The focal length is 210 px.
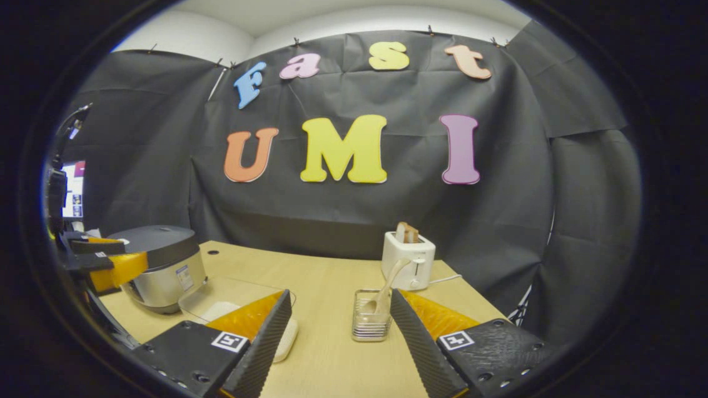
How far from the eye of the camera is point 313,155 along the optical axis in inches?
33.99

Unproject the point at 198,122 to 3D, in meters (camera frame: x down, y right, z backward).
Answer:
(-0.641, -1.038, -1.027)

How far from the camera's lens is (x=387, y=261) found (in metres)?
0.645

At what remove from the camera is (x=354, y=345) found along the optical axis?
0.304m

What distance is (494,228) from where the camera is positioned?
2.243ft

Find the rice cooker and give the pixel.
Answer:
(158, 268)

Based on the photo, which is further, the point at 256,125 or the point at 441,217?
the point at 256,125

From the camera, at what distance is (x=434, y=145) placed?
725mm

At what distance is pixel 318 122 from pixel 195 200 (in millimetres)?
884

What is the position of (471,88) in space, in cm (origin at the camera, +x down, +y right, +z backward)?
(-55.6, 51.6, -66.1)

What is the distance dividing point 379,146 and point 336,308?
0.662m

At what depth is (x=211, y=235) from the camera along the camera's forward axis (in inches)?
38.64

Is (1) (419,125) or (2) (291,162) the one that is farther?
(2) (291,162)

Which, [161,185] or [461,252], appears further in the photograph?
[161,185]

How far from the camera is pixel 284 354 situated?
24.4 centimetres

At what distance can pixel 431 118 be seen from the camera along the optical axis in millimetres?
729

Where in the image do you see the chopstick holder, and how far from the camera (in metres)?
[371,317], 0.318 metres

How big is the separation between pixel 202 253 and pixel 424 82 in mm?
1343

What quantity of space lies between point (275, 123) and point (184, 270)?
2.857ft
